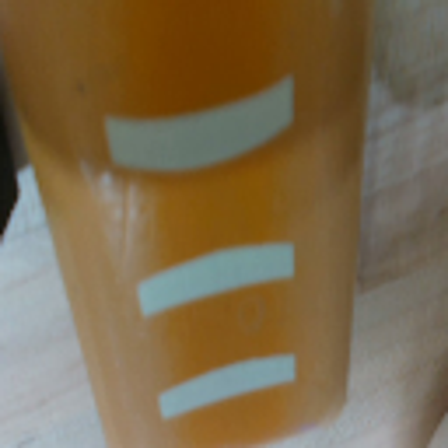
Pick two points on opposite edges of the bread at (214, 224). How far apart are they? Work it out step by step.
True size ≈ 4.7 cm
Opposite edges: (50, 224), (358, 224)
Size in the image = 358 - 50 = 308 px
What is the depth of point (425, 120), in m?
0.089
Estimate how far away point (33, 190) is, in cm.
8.1
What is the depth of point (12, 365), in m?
0.096
